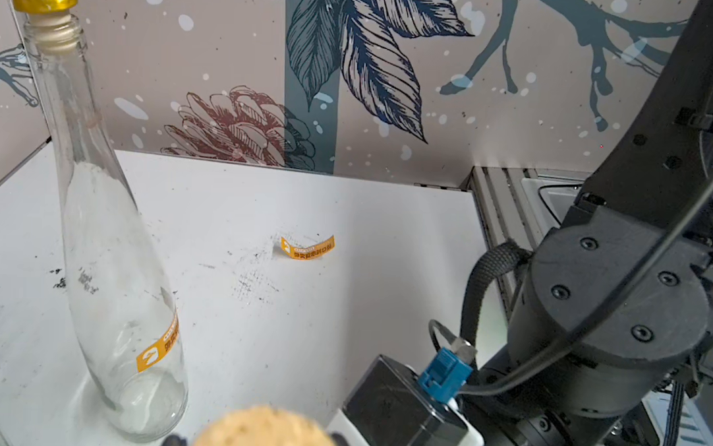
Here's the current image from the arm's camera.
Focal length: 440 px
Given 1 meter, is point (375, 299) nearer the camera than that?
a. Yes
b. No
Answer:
a
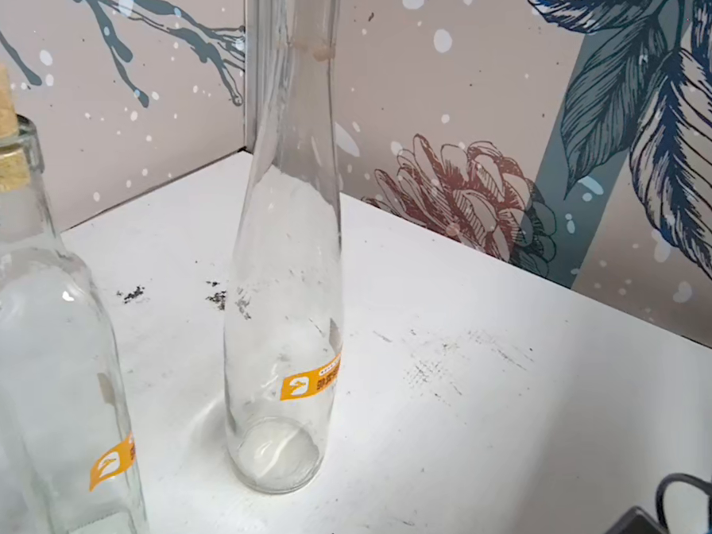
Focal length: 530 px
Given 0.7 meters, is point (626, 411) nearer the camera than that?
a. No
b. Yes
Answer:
b
